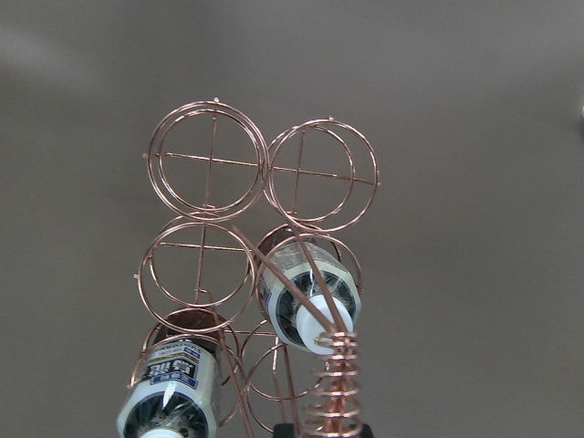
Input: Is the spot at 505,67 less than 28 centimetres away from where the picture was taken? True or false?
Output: False.
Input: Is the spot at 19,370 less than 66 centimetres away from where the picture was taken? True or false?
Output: True.
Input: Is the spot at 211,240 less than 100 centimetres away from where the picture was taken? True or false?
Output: True.
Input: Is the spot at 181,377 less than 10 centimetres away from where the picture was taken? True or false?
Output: False.
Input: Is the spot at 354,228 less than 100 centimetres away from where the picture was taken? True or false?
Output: True.
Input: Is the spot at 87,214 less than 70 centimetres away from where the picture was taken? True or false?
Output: True.
